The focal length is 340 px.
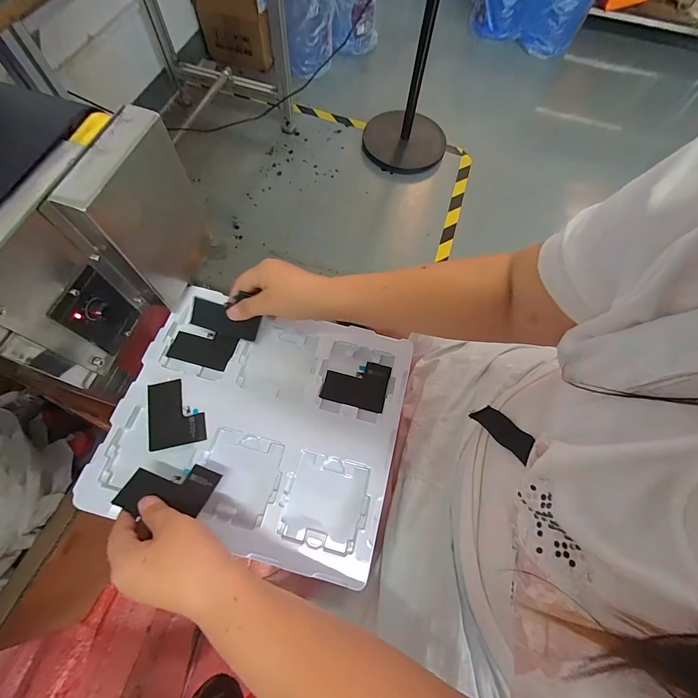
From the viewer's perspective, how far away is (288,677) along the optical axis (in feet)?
0.69

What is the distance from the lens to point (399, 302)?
0.34m

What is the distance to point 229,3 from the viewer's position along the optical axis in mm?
1324

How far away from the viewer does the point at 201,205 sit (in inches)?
46.37

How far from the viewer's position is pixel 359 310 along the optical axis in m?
0.35

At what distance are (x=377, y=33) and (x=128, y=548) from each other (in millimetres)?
2123

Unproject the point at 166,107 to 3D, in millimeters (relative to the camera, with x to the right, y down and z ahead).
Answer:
(-701, -929, 1321)

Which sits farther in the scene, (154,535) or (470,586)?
(470,586)

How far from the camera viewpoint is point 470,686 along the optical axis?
288 mm

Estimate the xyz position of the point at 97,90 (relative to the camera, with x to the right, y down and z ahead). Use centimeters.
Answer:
(-80.1, -82.6, 109.5)

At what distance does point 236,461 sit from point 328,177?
4.035ft

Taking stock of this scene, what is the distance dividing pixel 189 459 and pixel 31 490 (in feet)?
1.30

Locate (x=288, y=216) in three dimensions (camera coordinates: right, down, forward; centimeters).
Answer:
(-21.9, -48.1, 124.9)

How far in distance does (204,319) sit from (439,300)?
26.3 cm

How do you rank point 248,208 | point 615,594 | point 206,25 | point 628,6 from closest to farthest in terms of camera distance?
point 615,594 < point 248,208 < point 206,25 < point 628,6

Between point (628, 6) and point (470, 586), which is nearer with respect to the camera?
point (470, 586)

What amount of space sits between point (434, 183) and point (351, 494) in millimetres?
1316

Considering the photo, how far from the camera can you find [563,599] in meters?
0.17

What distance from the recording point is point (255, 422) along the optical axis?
0.40 m

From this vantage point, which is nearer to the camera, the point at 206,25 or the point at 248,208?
the point at 248,208

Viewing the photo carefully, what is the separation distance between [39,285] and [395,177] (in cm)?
124.5

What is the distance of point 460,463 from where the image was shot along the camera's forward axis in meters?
0.41

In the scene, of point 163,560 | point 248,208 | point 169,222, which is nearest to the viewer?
point 163,560
